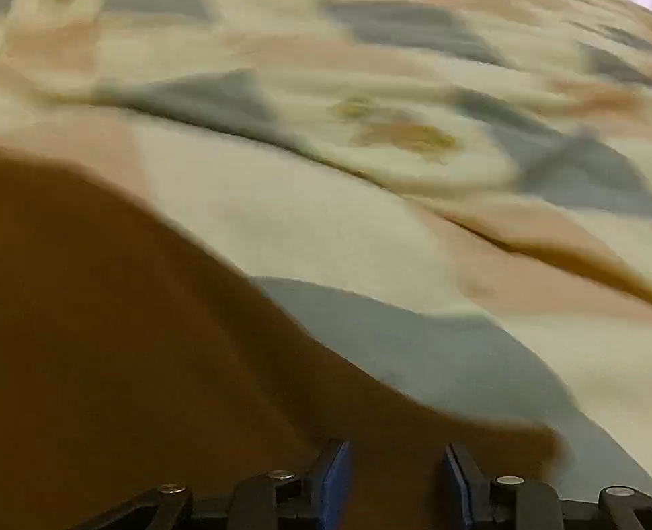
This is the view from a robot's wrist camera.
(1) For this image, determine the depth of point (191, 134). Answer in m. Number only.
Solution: 0.305
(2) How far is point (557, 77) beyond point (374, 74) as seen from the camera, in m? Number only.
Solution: 0.070
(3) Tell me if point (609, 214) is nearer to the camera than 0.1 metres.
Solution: nope
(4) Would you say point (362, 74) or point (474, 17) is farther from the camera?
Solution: point (474, 17)
